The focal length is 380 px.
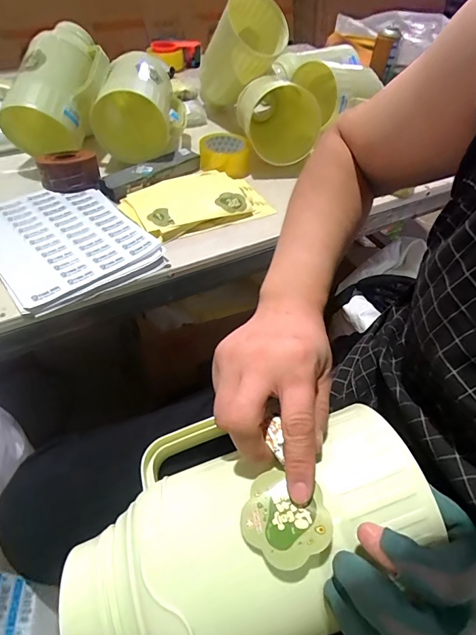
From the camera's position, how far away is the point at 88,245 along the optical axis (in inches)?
22.61

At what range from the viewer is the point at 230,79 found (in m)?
0.866

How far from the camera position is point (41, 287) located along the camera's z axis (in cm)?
49.7

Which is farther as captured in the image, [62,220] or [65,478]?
[62,220]

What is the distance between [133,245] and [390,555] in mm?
498

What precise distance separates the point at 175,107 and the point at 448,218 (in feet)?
2.496

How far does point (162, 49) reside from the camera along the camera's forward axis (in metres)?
1.065

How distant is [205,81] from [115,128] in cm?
24.0

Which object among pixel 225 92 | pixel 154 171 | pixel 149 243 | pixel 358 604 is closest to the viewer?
pixel 358 604

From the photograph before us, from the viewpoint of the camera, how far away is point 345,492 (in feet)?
0.814

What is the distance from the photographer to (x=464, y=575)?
0.645 ft

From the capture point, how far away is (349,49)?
0.945m

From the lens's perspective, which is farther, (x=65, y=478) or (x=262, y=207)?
(x=262, y=207)

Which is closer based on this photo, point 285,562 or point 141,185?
point 285,562

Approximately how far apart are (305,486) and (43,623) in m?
0.303

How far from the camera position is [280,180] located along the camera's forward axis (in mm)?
760

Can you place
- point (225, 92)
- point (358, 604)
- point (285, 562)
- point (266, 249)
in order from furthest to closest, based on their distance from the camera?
point (225, 92), point (266, 249), point (285, 562), point (358, 604)

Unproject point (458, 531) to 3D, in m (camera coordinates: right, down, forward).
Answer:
(0.143, 0.139, 0.248)

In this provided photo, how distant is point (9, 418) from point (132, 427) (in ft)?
0.477

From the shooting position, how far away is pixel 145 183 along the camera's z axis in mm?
694

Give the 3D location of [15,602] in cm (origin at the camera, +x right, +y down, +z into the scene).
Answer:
(-19.6, 25.1, 33.6)

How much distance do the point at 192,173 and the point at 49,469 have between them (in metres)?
0.578

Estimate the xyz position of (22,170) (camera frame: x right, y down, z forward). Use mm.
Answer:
(-464, -317, 820)
